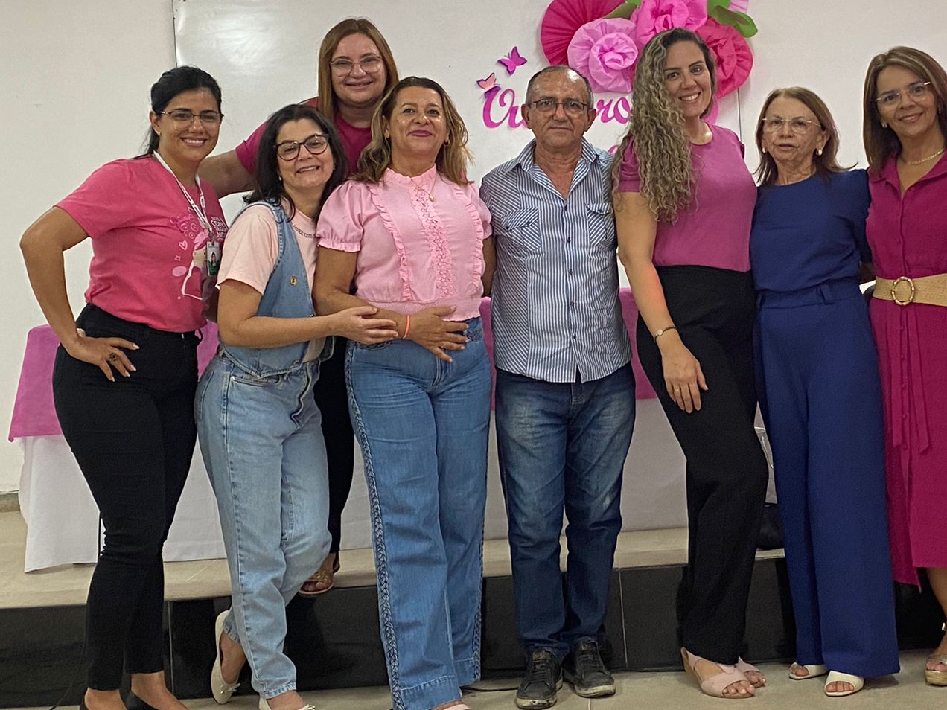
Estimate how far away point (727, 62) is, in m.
4.859
